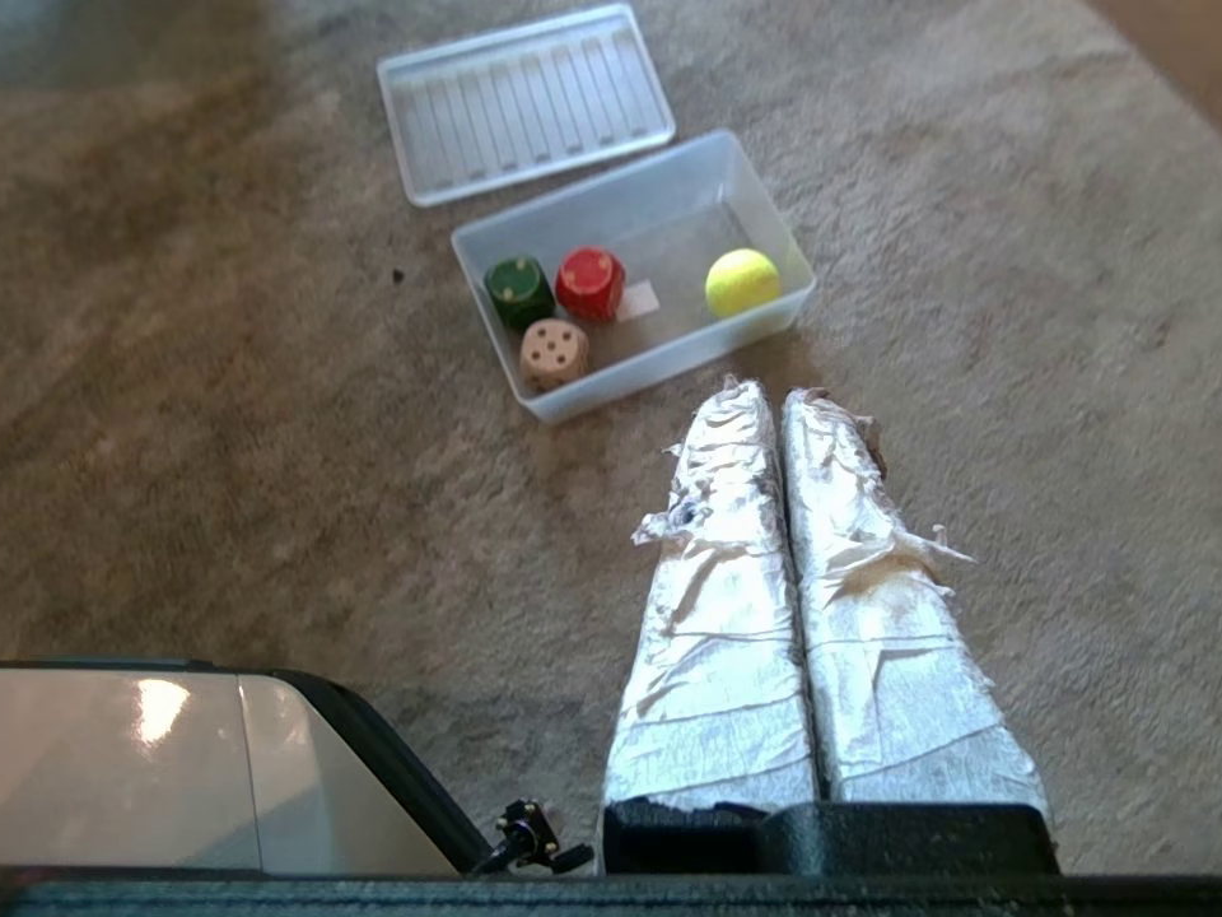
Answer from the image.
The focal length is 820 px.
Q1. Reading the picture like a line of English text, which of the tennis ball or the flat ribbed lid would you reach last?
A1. the tennis ball

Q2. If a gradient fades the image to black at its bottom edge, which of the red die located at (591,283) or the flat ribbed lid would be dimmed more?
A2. the red die

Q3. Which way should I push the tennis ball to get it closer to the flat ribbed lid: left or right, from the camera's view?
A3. left

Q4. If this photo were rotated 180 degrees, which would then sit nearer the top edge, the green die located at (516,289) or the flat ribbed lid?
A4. the green die

